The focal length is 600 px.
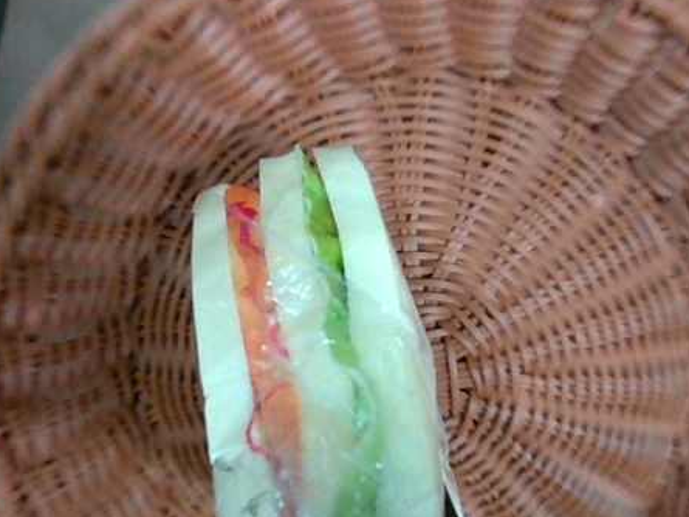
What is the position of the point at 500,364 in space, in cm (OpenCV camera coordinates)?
(5.7, 3.9, 21.3)

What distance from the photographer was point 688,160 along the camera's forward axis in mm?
188

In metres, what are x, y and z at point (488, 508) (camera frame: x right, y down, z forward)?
(0.056, 0.097, 0.221)

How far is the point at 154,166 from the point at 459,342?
0.12m

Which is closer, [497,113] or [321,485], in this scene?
[321,485]

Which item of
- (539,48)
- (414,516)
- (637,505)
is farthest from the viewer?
(637,505)

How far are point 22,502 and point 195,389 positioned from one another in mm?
66

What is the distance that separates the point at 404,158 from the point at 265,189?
8.4cm

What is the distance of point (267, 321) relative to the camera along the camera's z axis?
12.3cm

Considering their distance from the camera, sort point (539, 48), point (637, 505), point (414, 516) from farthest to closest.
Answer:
point (637, 505) > point (539, 48) > point (414, 516)

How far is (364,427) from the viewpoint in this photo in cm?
11.3

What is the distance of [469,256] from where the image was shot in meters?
0.21

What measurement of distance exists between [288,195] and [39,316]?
0.12 m

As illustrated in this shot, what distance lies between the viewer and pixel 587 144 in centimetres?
20.8

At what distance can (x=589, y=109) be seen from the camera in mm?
201

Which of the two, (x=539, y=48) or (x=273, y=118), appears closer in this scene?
(x=539, y=48)

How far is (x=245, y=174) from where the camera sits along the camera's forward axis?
22.5cm

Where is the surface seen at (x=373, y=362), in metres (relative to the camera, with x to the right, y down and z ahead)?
(0.006, 0.021, 0.118)

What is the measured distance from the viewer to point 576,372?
210 millimetres

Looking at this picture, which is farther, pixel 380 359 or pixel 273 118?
pixel 273 118

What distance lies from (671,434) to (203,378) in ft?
0.59

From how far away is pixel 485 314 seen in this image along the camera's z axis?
0.21 metres

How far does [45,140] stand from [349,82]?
0.10 metres
